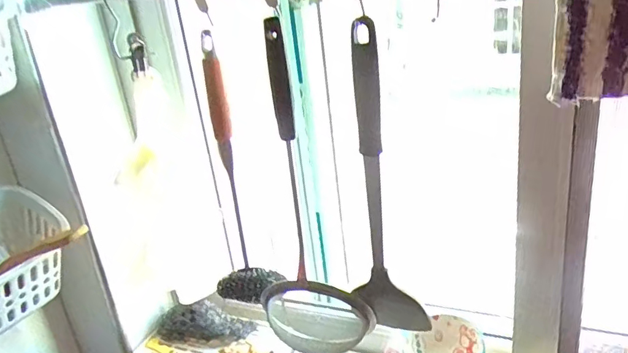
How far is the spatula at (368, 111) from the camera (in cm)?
47.6
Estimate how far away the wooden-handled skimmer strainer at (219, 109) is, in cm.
52.6
